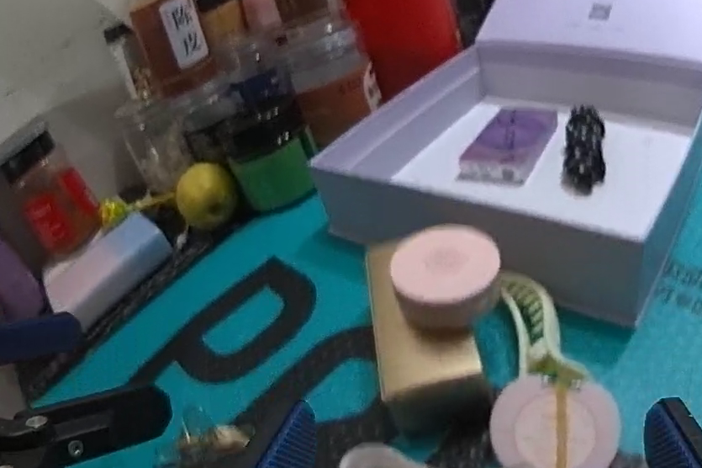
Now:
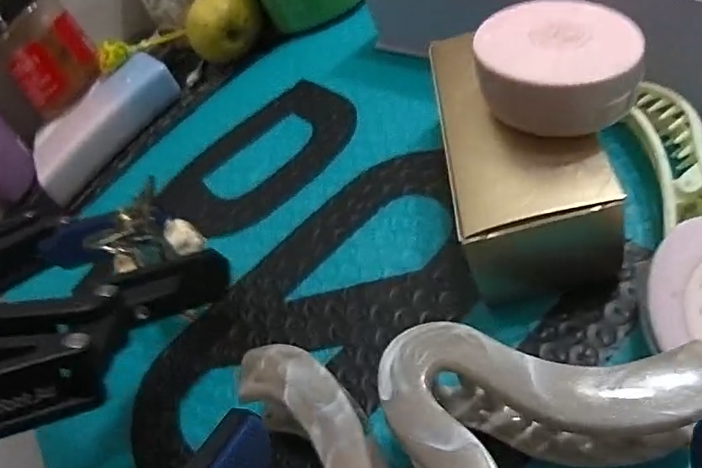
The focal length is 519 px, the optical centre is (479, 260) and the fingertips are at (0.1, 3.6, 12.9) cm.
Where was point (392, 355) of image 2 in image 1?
[345, 463]
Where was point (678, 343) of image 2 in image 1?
[511, 461]
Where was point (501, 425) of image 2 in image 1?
out of view
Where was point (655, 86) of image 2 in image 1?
[521, 277]
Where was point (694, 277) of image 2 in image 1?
[520, 417]
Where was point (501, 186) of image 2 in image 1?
[408, 360]
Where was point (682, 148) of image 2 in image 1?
[535, 325]
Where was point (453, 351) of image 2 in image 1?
[383, 462]
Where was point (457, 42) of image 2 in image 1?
[383, 251]
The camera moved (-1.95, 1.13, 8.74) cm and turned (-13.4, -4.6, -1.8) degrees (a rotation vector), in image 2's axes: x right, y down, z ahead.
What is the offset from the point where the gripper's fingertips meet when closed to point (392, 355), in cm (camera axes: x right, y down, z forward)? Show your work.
Match in image 1: (345, 463)
Lens distortion: too large to triangulate
Depth by eye: about 11.8 cm
Right of the camera = (x - centre x) * depth / focal length = (392 - 479) * 11.8 / 519 = -2.0 cm
Down from the camera = (y - centre y) * depth / focal length = (355 - 260) * 11.8 / 519 = 2.2 cm
Offset = (right, down, depth) - fingertips = (-2.0, 2.2, 11.8) - (0.1, 3.6, 12.9) = (-2.1, -1.4, -1.1) cm
Between the fingers? maybe
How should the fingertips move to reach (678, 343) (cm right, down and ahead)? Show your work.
Match in image 1: (511, 461)
Lens distortion: too large to triangulate
Depth by eye: about 12.4 cm
Right of the camera: about 5.0 cm
Down from the camera: about 2.1 cm
Offset = (right, down, depth) - fingertips = (5.0, 2.1, 12.4) - (0.1, 3.6, 12.9) = (4.9, -1.5, -0.5) cm
Between the fingers? maybe
